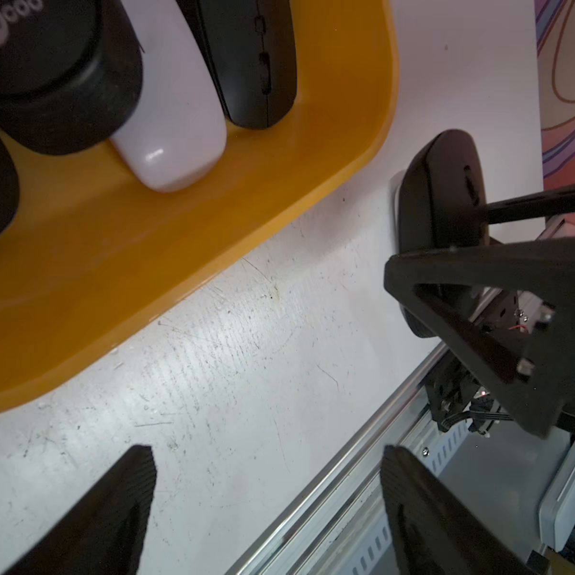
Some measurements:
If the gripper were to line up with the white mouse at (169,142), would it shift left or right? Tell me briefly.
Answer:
Left, no doubt.
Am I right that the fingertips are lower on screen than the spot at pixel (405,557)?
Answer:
No.
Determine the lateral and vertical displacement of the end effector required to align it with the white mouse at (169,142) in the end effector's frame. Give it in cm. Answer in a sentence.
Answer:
Move the gripper 4.3 cm to the left and 7.5 cm up.
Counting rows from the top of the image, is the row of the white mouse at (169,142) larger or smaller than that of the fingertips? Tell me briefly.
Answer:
The row number is smaller for the white mouse at (169,142).
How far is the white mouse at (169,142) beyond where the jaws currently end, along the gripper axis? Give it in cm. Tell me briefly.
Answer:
9.4 cm more.
